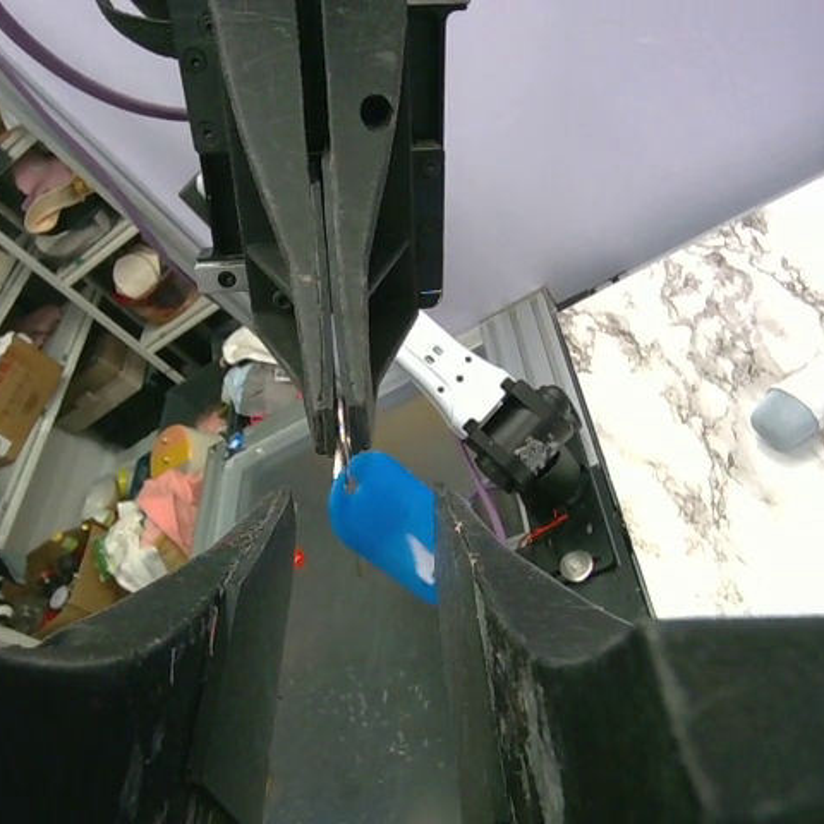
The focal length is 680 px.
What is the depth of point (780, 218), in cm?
69.3
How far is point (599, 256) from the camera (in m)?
0.81
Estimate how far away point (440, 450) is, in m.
0.79
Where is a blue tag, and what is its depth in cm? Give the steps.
Location: (383, 519)
Edge pixels: (371, 561), (425, 485)
Apparent span = √((425 - 371)² + (561 - 485)²) = 93 px
Real span ≈ 2.1 cm
Distance from the camera = focal length · real span / apparent span = 680 · 2.1 / 93 = 15.4 cm
